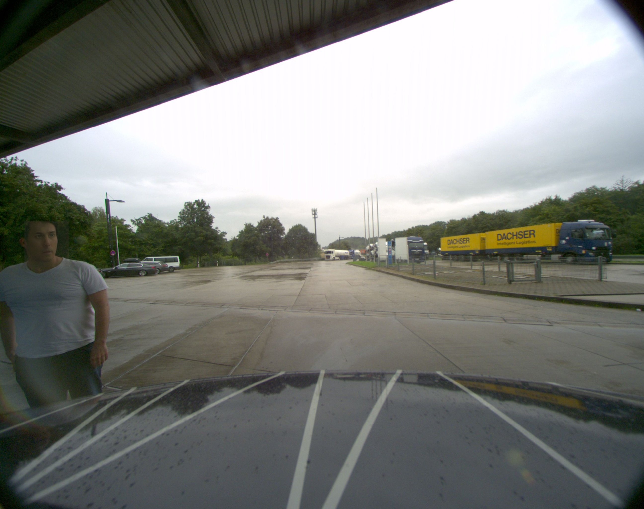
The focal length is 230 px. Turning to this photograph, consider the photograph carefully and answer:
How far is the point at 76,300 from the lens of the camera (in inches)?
59.8

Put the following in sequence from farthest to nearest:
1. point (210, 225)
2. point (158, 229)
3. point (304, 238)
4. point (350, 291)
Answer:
point (304, 238)
point (210, 225)
point (158, 229)
point (350, 291)

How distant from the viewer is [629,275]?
12.2 m

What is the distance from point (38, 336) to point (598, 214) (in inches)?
2133

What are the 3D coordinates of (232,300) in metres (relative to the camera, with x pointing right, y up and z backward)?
(-3.44, -1.66, -8.60)

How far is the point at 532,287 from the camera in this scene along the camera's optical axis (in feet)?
27.8

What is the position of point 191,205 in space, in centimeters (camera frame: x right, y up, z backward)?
(-2502, 979, -4299)

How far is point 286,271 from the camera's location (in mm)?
24045

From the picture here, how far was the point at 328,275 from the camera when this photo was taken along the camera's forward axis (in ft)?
60.5

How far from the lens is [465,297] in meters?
8.18

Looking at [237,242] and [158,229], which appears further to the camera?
[237,242]

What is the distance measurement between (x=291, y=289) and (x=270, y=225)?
167 ft

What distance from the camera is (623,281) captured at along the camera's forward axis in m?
10.4

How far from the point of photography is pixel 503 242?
88.5 feet

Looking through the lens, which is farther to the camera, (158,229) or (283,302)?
(158,229)

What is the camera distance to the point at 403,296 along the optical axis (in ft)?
28.4

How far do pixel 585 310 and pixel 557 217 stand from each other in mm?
44059

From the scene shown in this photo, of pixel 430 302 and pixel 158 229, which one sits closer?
pixel 430 302

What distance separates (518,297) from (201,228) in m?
45.2

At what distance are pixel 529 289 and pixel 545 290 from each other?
42 centimetres

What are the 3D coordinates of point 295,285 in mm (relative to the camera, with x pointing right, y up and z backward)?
(-1576, -1582, -12696)

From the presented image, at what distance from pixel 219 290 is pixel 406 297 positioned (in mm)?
8818

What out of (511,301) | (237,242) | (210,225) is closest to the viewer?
(511,301)
